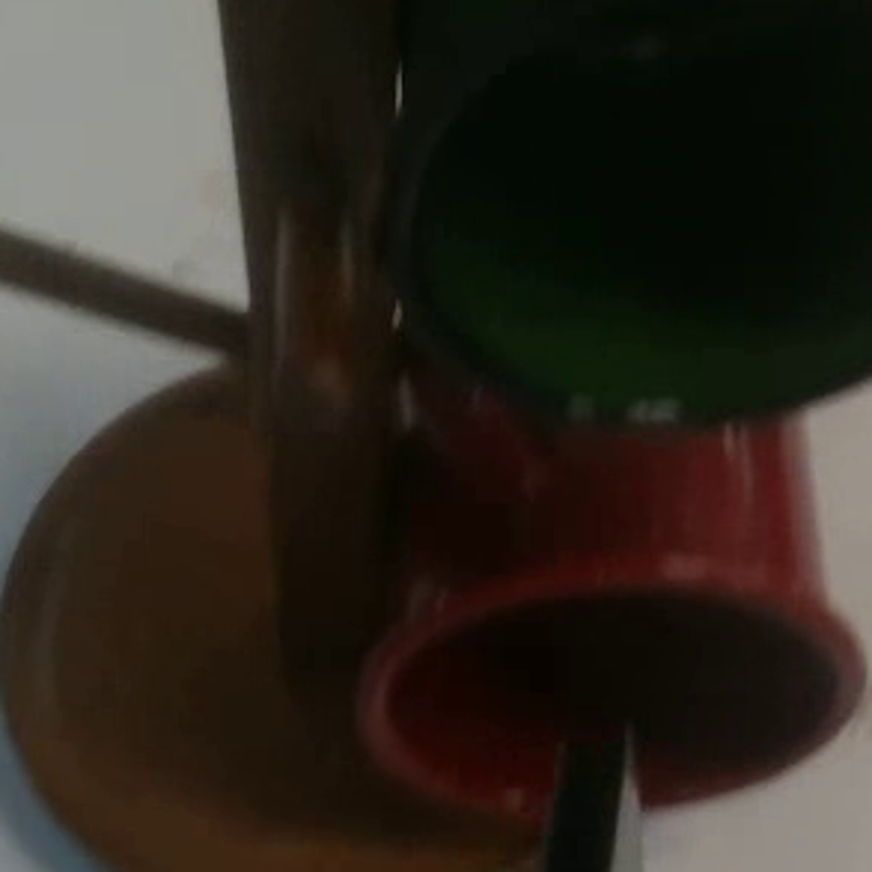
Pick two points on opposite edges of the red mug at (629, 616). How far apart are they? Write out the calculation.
Real size ≈ 9.0 cm
Edges: (391, 586), (857, 646)
Size in pixels = sqrt((857 - 391)^2 + (646 - 586)^2) = 470 px
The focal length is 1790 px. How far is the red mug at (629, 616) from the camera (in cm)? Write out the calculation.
Depth = focal length * real size / size in pixels = 1790 * 9.0 / 470 = 34.3 cm
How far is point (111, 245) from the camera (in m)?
0.487
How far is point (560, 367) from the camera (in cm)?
27.1
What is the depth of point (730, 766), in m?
0.386
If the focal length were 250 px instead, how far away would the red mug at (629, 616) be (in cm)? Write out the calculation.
Depth = focal length * real size / size in pixels = 250 * 9.0 / 470 = 4.8 cm
